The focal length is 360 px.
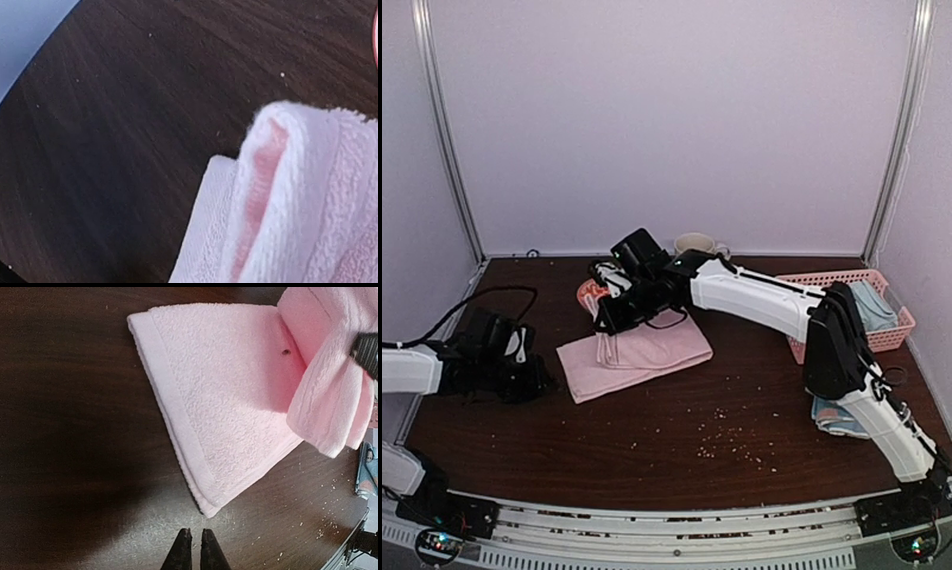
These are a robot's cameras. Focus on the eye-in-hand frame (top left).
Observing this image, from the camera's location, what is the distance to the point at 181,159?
23.8 cm

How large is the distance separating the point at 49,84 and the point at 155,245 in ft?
0.721

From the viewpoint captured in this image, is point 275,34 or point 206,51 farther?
point 206,51

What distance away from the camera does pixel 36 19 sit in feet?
1.394

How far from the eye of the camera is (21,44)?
431mm

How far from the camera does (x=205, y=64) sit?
0.255 meters

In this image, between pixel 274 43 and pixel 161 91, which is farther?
pixel 161 91

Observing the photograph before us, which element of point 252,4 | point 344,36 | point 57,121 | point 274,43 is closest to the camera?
point 344,36

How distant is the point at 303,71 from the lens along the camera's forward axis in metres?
0.213

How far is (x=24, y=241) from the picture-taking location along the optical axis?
0.990 ft

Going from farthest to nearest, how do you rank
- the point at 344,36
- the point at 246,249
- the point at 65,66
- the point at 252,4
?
1. the point at 65,66
2. the point at 252,4
3. the point at 344,36
4. the point at 246,249

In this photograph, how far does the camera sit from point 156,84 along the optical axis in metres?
0.273

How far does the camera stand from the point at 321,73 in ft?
0.677

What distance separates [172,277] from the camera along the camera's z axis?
20.9cm

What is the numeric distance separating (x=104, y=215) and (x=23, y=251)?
112mm

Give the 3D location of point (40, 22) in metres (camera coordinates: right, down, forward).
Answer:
(-0.199, -0.157, 0.430)

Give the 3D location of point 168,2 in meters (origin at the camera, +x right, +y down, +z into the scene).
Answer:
(-0.021, -0.123, 0.302)

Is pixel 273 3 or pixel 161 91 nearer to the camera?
pixel 273 3

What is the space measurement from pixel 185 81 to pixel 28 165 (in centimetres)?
18.5

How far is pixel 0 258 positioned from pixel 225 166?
0.850ft

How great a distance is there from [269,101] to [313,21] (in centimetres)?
6.5

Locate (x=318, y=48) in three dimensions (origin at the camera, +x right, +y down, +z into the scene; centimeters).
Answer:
(8.1, -6.0, 21.2)

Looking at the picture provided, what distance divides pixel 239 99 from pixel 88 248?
15.6 centimetres
